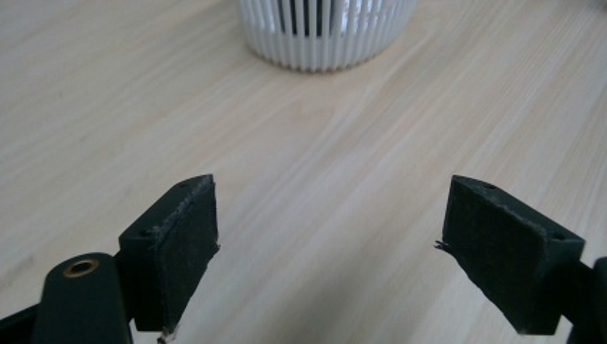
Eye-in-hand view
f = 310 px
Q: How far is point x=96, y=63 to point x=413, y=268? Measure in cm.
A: 27.0 centimetres
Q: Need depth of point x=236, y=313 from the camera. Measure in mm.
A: 145 millimetres
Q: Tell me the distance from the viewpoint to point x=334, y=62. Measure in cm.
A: 21.7 centimetres
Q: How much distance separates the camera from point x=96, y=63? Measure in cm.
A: 24.3 centimetres
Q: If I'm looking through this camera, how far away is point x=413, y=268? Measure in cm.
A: 15.3 centimetres
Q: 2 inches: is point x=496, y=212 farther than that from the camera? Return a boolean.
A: true
